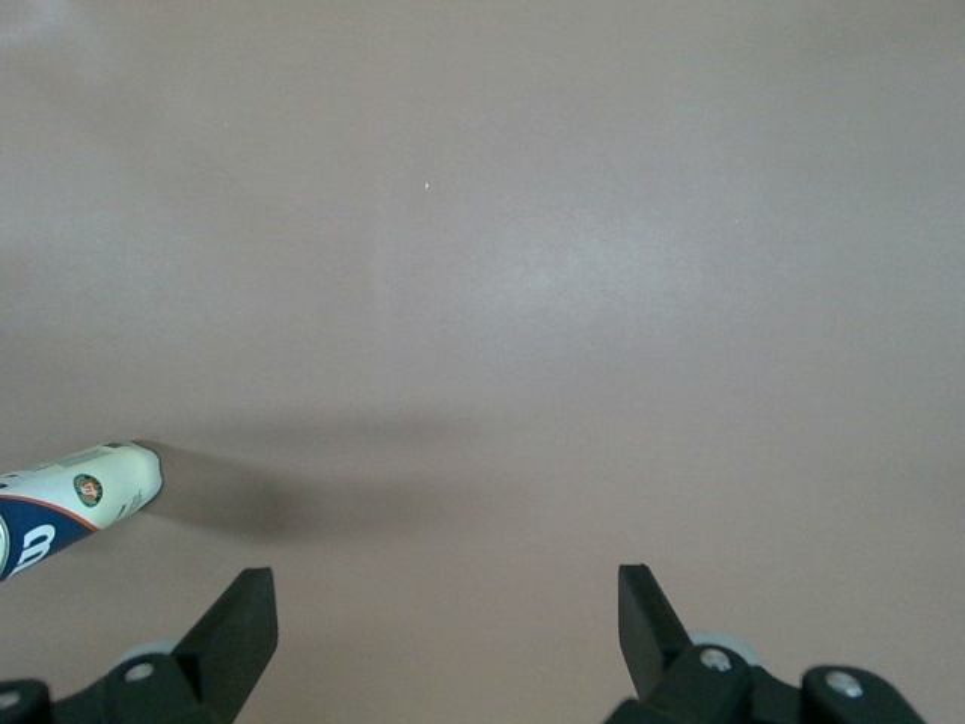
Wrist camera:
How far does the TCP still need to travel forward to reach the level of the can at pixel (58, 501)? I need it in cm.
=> 25.6 centimeters
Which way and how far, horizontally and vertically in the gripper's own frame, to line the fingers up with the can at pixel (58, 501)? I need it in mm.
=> 300 millimeters to the left and 70 millimeters down
